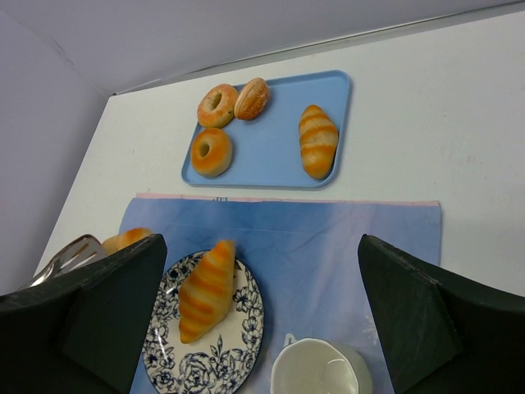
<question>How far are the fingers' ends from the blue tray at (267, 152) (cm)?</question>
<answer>42.3 cm</answer>
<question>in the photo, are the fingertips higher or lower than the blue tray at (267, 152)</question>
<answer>lower</answer>
